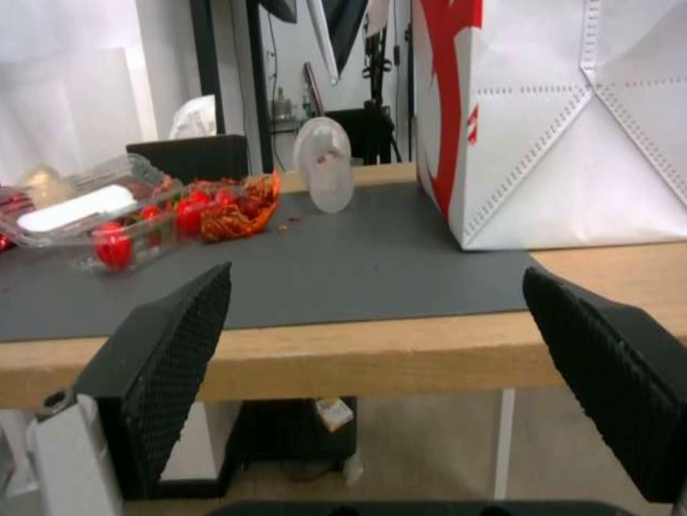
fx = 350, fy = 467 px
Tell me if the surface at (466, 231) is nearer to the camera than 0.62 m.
yes
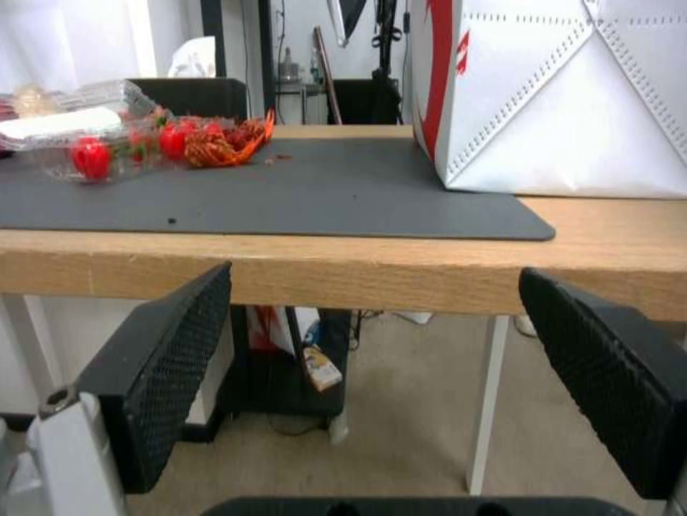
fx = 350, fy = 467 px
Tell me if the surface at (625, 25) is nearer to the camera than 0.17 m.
no
